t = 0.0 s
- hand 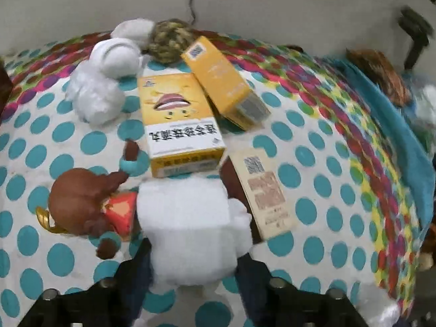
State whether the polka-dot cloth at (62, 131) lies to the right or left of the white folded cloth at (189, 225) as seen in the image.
left

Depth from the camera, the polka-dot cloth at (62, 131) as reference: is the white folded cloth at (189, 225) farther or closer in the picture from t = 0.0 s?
closer

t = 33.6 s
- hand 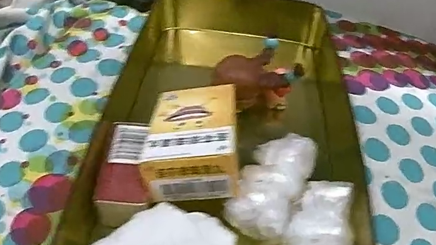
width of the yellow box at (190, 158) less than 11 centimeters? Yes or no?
Yes

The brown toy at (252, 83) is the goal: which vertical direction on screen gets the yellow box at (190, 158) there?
up

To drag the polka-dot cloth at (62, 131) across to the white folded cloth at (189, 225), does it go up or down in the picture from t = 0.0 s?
down

